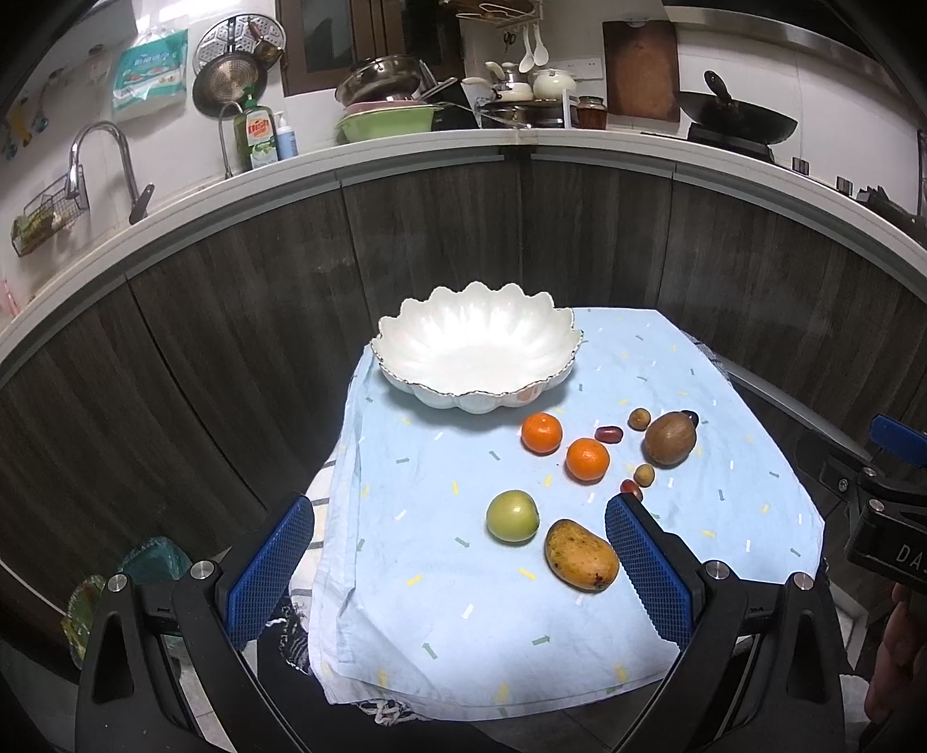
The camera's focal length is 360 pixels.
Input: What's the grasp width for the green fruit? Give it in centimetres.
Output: About 4.6 cm.
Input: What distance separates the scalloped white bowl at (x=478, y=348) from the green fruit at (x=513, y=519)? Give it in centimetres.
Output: About 31.8 cm.
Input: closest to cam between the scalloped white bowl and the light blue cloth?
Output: The light blue cloth.
